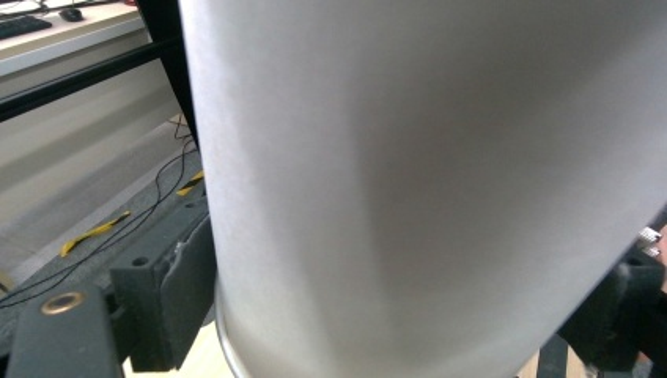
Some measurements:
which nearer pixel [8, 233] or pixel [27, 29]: Pixel [27, 29]
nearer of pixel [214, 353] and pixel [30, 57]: Pixel [214, 353]
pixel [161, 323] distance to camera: 2.7 inches
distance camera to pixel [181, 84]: 49.3 inches
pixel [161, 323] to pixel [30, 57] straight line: 57.4 inches
